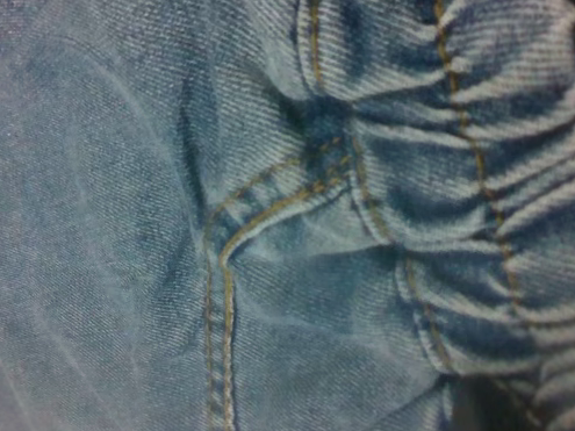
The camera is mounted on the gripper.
- Between the spot at pixel (295, 203) and the spot at pixel (217, 397), what's closest to the camera?
[a] the spot at pixel (295, 203) [b] the spot at pixel (217, 397)
- a
- Let me check the distance from the spot at pixel (476, 87) to the spot at pixel (491, 223).
- 2.1 centimeters
- the depth at the spot at pixel (380, 155)?
[a] 8.3 centimeters [b] 16.5 centimeters [c] 11.7 centimeters [d] 23.4 centimeters
- c
- Give an estimate of the distance between the spot at pixel (433, 138) and the spot at pixel (217, 397).
[a] 9.9 centimeters [b] 5.0 centimeters [c] 19.4 centimeters [d] 37.9 centimeters
- a
- i need the depth for the spot at pixel (433, 138)
[a] 22.1 centimeters [b] 11.0 centimeters
- b
- Say the depth of the spot at pixel (476, 87).
[a] 16.7 centimeters [b] 10.3 centimeters
- b
